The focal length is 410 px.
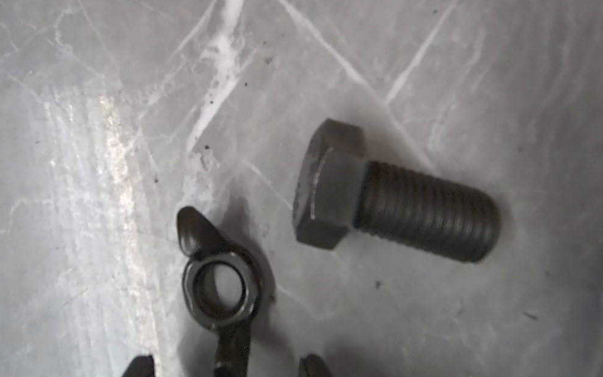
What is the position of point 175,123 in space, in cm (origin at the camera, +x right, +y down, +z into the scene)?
(-3.5, -1.7, 10.8)

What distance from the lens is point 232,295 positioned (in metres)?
0.109

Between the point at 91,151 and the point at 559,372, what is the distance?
126 millimetres

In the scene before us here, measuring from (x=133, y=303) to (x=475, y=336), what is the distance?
86mm

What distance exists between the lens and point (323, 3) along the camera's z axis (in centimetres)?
10.7

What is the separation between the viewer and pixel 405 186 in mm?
92

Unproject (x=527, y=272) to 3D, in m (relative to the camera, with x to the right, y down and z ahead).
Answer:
(0.051, 0.017, 0.109)

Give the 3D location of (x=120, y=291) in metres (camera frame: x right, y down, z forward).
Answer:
(-0.051, 0.027, 0.110)

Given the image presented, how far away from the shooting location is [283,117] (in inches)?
4.25

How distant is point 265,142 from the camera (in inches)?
4.26

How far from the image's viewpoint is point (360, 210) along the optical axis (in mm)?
91

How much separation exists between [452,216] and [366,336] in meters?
0.036

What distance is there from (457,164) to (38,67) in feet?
0.389

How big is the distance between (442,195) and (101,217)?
8.7cm

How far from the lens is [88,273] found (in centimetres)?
11.0

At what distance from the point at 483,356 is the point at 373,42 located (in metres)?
0.075

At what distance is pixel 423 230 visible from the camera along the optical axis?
93 millimetres

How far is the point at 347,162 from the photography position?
85mm
